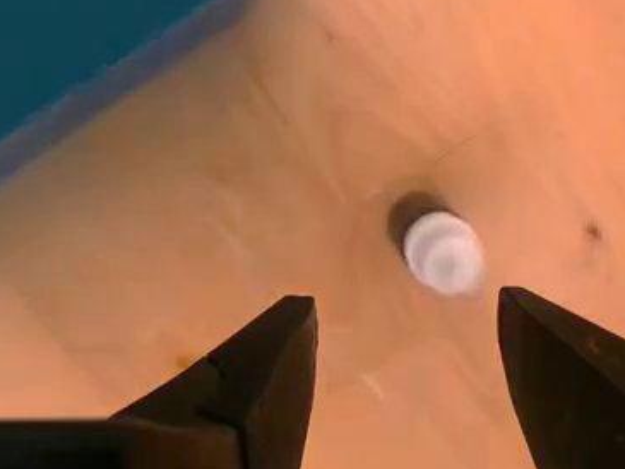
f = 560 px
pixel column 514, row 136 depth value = 154 millimetres
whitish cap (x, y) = column 434, row 245
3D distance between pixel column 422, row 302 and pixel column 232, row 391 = 110 millimetres
